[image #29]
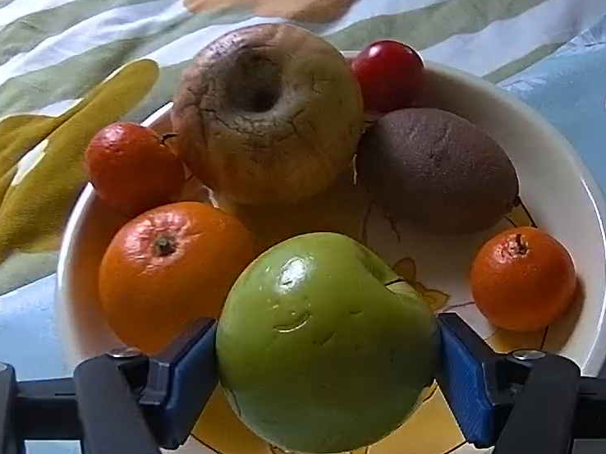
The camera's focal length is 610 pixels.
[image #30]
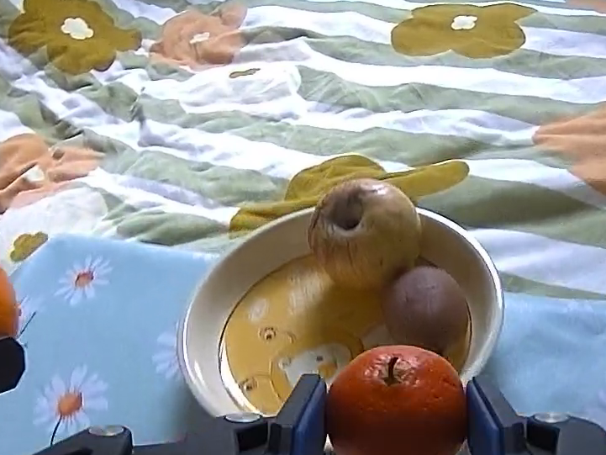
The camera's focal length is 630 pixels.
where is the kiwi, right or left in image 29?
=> Right.
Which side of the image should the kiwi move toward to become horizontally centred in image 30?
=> Left.
